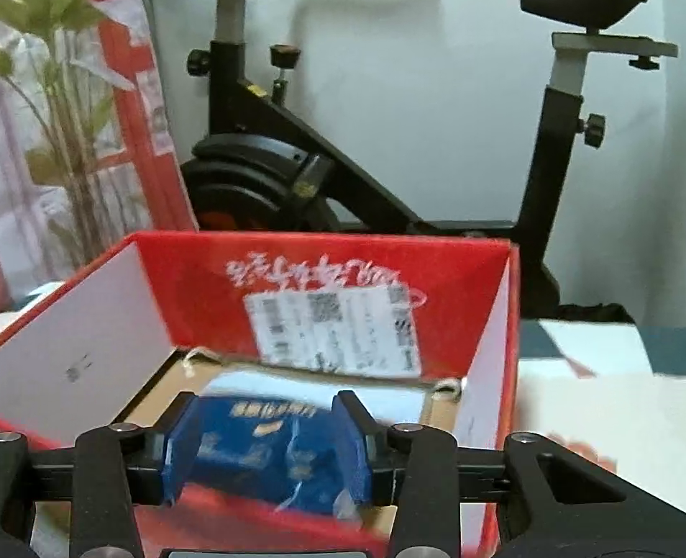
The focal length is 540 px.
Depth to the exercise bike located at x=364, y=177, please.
37.0 inches.
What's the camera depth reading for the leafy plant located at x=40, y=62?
24.0 inches.
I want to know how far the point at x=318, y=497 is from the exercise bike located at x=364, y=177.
28.7 inches.
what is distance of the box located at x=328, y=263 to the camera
15.0 inches.
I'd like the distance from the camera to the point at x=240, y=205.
39.9 inches.
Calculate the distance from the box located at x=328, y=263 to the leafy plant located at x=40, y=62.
21.4 inches.
